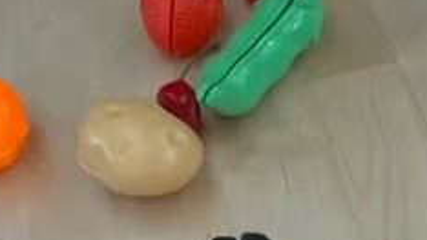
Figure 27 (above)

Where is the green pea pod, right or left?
right
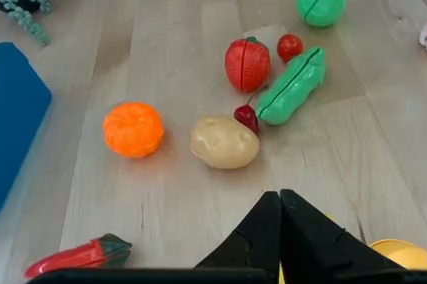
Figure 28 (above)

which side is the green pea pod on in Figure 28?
right
